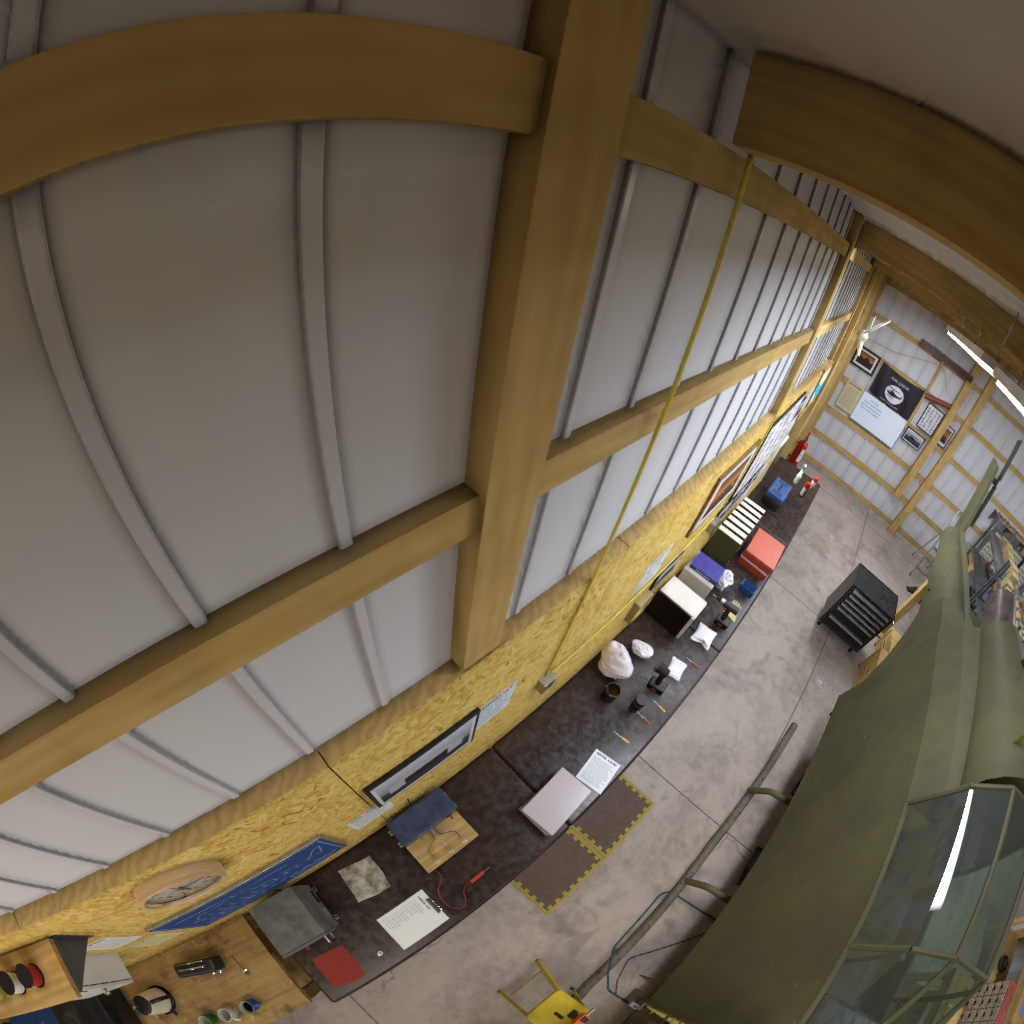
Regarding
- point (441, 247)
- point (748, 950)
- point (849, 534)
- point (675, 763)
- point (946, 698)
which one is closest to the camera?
point (441, 247)

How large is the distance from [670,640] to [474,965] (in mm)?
2723

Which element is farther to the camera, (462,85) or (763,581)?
(763,581)

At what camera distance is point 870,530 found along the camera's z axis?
5.853 m

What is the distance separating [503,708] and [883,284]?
7482 mm

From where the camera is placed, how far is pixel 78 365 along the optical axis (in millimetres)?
223

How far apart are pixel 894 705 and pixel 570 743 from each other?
2.317 m

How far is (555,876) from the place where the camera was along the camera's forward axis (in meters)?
2.452

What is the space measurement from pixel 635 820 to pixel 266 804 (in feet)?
9.882

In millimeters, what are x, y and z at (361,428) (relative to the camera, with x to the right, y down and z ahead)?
(-177, -98, 505)

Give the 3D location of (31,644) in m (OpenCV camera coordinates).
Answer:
(-0.536, 0.148, 0.281)

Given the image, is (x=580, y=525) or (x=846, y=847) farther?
(x=846, y=847)

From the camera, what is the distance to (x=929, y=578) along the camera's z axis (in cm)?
316.8

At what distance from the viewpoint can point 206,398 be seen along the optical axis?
0.340 meters

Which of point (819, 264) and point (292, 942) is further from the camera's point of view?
point (819, 264)

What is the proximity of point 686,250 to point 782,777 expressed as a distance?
14.013 feet

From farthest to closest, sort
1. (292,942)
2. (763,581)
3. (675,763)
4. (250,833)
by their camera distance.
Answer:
(763,581), (675,763), (292,942), (250,833)

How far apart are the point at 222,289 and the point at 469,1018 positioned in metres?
3.743

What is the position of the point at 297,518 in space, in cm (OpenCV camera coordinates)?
(-26.3, 0.8, 51.2)

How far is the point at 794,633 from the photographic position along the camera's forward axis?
424.4 cm

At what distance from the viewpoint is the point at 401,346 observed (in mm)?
472

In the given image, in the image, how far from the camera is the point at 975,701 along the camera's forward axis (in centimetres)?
148.5

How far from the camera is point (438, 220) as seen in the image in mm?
394
